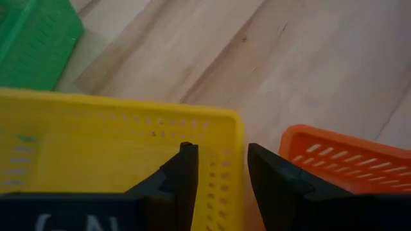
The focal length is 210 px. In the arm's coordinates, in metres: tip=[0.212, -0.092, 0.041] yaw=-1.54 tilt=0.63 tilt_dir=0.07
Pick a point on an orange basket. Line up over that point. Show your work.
Orange basket: pixel (339, 157)
Where the gripper would land: (226, 153)
Gap right in the picture ≈ 0.078 m
Gap up in the picture ≈ 0.000 m
Picture right, in the arm's axes = (cos(yaw), sin(yaw)) = (cos(-1.54), sin(-1.54)) = (0.031, -1.000)
Picture up, in the arm's axes = (-sin(yaw), cos(yaw)) = (1.000, 0.031)
Move = gap right · picture right + gap up · picture up = 0.078 · (0.031, -1.000) + 0.000 · (1.000, 0.031) = (0.002, -0.078) m
Target = tip + move = (0.212, -0.092) + (0.002, -0.078) = (0.214, -0.170) m
Length of the move = √(0.002² + (-0.078)²) = 0.078 m
Lined up already (within 0.02 m)? 0.078 ≥ 0.02, so no
